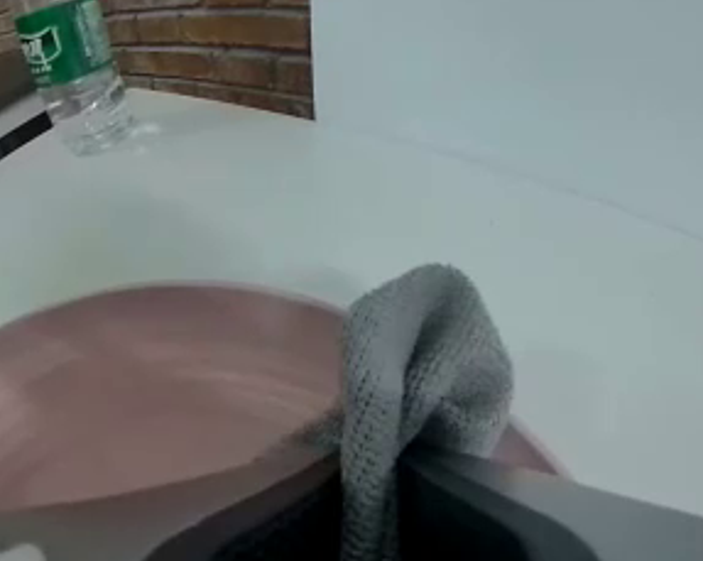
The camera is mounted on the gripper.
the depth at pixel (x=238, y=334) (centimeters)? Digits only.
12.6

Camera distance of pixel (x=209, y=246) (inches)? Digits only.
7.5

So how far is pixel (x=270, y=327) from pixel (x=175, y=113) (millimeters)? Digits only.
282

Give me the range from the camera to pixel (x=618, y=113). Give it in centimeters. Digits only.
17.5

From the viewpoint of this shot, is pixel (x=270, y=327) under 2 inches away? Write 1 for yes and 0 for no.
0

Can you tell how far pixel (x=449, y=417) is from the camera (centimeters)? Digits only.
10.3

